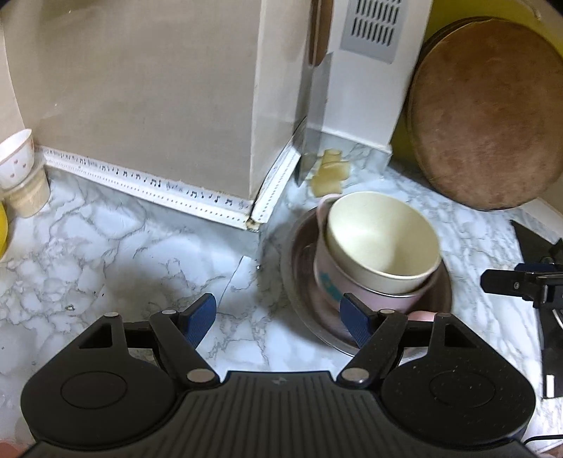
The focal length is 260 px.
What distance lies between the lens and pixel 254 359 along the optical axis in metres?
0.226

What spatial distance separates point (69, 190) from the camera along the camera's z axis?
334 millimetres

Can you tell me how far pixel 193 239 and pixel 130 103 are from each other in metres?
0.171

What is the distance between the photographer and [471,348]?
0.215ft

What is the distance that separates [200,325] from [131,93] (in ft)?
0.718

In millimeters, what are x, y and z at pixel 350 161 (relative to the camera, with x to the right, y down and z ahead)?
(126, -126, 435)

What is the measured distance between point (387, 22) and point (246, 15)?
0.264 m

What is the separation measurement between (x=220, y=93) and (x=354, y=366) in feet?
0.637

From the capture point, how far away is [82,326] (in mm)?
214

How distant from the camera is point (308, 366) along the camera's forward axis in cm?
22.5

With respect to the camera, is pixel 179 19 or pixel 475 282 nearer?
pixel 179 19

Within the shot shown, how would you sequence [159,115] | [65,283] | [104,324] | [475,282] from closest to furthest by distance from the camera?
[104,324] → [159,115] → [65,283] → [475,282]

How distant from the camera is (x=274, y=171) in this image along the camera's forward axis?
30.3 centimetres

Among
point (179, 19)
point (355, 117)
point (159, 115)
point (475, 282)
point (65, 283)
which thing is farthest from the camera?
point (355, 117)

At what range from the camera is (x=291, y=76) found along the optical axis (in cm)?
23.6

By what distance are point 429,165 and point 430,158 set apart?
0.043ft

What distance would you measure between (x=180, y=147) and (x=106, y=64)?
123mm

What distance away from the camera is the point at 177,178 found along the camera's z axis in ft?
0.863

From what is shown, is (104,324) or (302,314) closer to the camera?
(104,324)

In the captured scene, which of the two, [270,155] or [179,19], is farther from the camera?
[270,155]

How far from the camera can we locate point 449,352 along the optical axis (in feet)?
0.199

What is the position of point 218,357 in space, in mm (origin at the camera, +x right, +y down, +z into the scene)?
(-56, 115, 223)

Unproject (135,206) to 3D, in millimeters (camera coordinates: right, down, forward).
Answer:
(-183, -36, 301)
